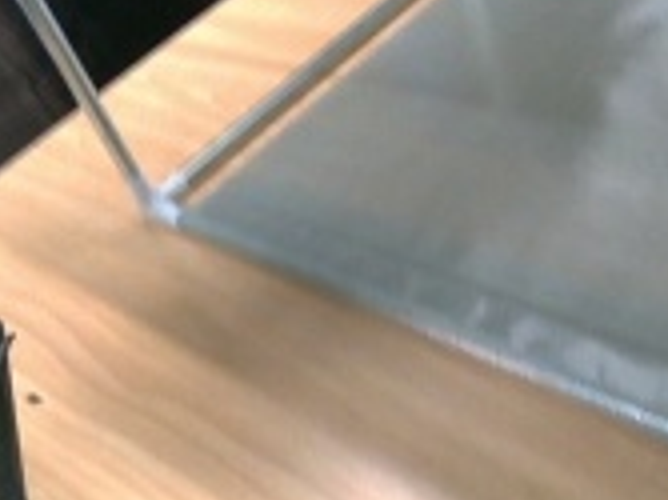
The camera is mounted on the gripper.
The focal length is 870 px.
Question: the camera and the point at (x=378, y=90) less than 80 centimetres apart?
Answer: yes

Question: What's the range from the camera to the point at (x=574, y=98)? Roughly is fine. Don't use digits.
Answer: forty centimetres

Question: Can you tell if the point at (x=94, y=190) is closer to the camera than the point at (x=154, y=418)?
Answer: no

Question: Depth-wise, which is further back, the point at (x=198, y=202) or the point at (x=326, y=374)?
Answer: the point at (x=198, y=202)

